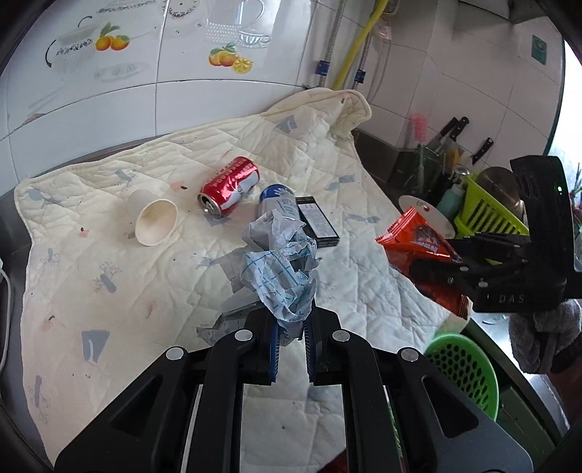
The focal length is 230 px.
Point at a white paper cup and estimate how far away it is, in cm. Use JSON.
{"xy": [154, 215], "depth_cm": 32.0}
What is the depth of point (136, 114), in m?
0.285
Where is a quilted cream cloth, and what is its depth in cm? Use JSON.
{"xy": [108, 301], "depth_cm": 20.4}
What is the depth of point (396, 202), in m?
0.592
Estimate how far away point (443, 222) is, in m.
0.529
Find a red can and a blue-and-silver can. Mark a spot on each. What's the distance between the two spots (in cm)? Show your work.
Red can: at (219, 196), depth ≈ 33.5 cm
Blue-and-silver can: at (277, 196), depth ≈ 34.9 cm
Difference in the image plane ≈ 9.2 cm
Depth difference = 34.9 - 33.5 = 1.4 cm
Total distance = √(difference in the image plane² + depth difference²) = √(9.2² + 1.4²) = 9.3 cm
